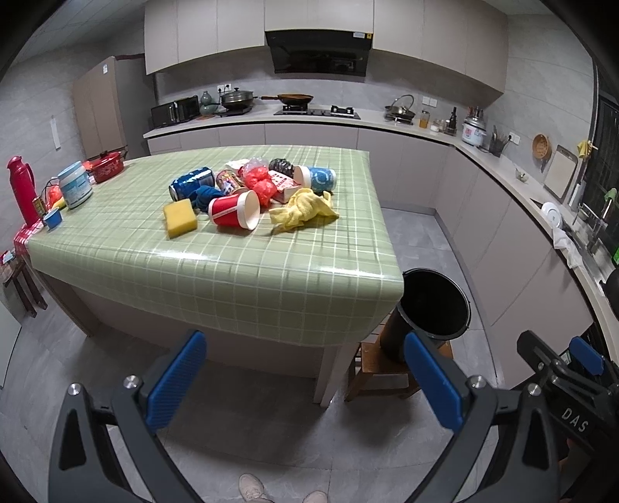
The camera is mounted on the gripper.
The point at x=163, y=231 and the point at x=443, y=148: which one is nearer to the camera?
(1) the point at x=163, y=231
(2) the point at x=443, y=148
(1)
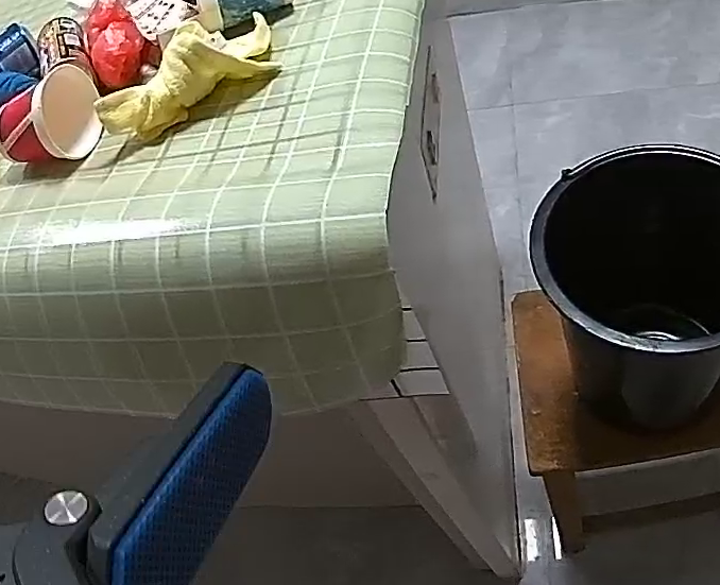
The point at x=44, y=476 and the point at x=275, y=30: which one is nearer to the camera?
(1) the point at x=275, y=30
(2) the point at x=44, y=476
(1)
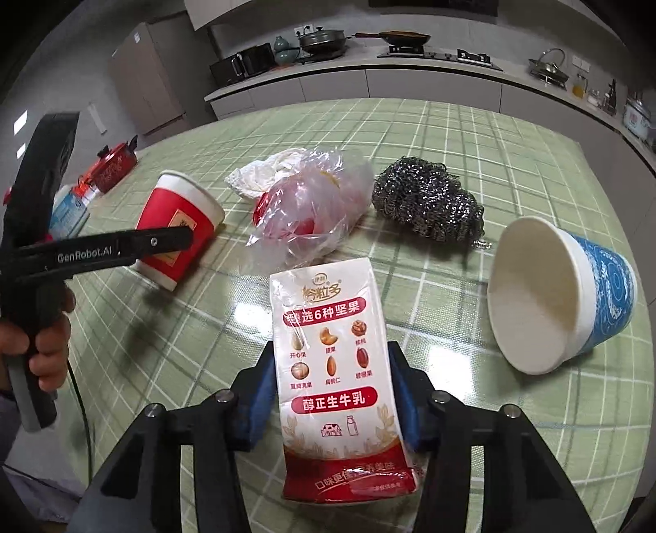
The point at x=470, y=233 and the point at x=167, y=353: which one is nearer to the camera?
(1) the point at x=470, y=233
(2) the point at x=167, y=353
(1)
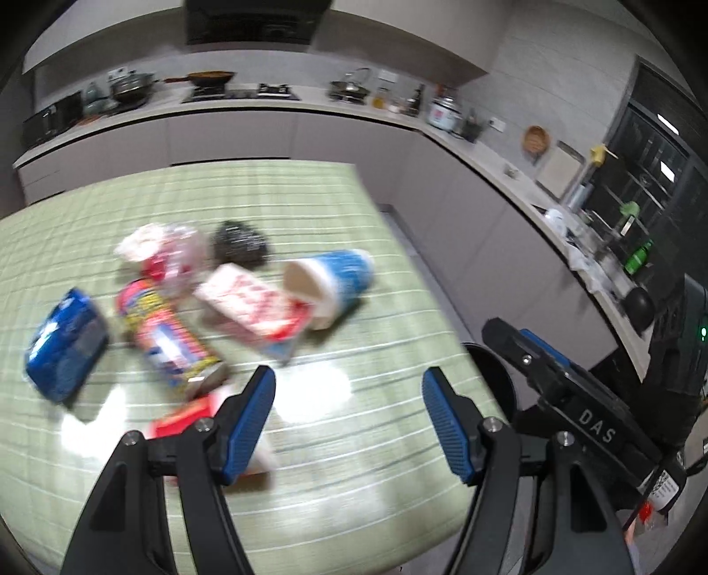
The point at x=325, y=239 and the point at x=421, y=218: which one is nearer to the camera?
(1) the point at x=421, y=218
(2) the point at x=325, y=239
(2)
